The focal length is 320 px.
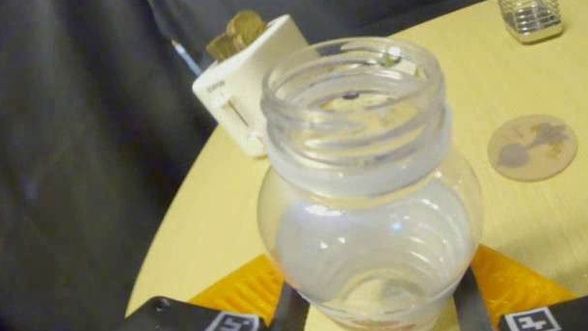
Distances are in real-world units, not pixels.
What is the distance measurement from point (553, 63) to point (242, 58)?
1.246ft

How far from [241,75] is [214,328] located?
35.1 cm

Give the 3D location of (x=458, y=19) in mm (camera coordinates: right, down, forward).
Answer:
(277, -292, 442)

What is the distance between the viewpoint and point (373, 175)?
69 mm

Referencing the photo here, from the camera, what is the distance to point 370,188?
70mm

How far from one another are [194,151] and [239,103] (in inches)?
16.53

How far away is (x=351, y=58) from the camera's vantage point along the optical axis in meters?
0.08

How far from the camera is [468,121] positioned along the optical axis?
0.921ft

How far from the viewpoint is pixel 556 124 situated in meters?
0.20

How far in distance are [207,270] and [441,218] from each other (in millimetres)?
361

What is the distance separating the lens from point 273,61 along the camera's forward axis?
1.320 feet

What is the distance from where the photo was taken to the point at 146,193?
676 millimetres

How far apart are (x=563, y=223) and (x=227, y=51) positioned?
1.487ft

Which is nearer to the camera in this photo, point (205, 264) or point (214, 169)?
point (205, 264)

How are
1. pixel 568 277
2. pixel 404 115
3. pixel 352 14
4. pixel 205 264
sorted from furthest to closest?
pixel 352 14 → pixel 205 264 → pixel 568 277 → pixel 404 115

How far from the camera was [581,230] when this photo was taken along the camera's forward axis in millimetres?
144

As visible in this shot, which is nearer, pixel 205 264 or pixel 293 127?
pixel 293 127

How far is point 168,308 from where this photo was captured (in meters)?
0.09

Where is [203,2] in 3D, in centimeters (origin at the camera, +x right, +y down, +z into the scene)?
(-26.2, -44.7, 68.6)

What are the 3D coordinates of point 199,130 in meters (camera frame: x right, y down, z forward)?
(-0.250, -0.092, 0.795)

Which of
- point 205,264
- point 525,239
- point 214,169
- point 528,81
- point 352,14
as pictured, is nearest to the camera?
point 525,239

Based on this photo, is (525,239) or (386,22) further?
(386,22)

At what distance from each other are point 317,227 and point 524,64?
1.173ft
